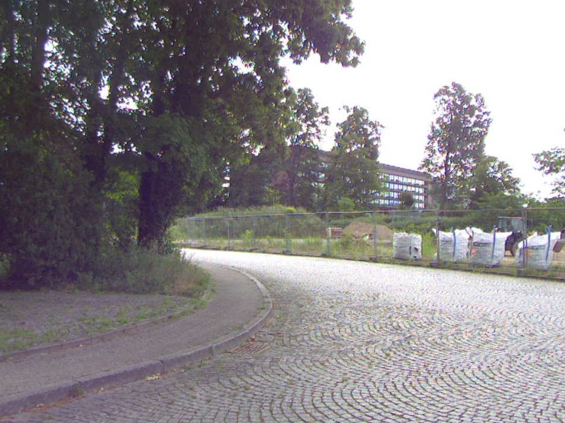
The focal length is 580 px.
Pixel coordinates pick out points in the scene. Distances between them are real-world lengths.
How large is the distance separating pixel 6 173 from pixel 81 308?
382 cm

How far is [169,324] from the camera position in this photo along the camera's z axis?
27.5 feet

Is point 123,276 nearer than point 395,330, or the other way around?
point 395,330

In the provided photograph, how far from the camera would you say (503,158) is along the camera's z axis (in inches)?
3285

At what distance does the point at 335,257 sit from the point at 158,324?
625 inches

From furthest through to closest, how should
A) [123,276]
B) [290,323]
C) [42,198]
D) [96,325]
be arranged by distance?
1. [123,276]
2. [42,198]
3. [290,323]
4. [96,325]

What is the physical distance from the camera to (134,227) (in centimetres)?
2012

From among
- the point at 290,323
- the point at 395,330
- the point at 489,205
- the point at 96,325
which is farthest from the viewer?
the point at 489,205

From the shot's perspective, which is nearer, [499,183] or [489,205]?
[489,205]

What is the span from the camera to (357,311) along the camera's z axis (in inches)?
416

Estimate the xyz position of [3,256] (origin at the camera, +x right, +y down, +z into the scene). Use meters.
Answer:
(-5.78, 0.88, 11.50)

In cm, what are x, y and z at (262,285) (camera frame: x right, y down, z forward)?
(-52, 176, 1434)

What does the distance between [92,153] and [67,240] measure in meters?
6.95

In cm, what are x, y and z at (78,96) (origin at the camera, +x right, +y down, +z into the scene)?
(-488, -266, 1354)

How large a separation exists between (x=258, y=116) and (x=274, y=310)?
9.52 m

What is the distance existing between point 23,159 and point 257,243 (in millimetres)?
22100

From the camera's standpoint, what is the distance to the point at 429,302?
11.7 meters

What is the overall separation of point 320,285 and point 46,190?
699 centimetres

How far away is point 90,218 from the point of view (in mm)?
13976

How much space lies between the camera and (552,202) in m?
80.3

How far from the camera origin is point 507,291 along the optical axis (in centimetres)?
1326

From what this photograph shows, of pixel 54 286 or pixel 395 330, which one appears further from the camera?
pixel 54 286

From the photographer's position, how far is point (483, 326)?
911 centimetres
